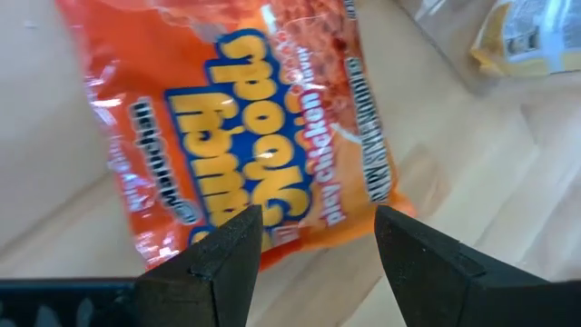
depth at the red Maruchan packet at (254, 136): 12 cm
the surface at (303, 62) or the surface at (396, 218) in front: The surface at (396, 218)
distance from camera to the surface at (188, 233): 11 cm
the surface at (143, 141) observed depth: 11 cm
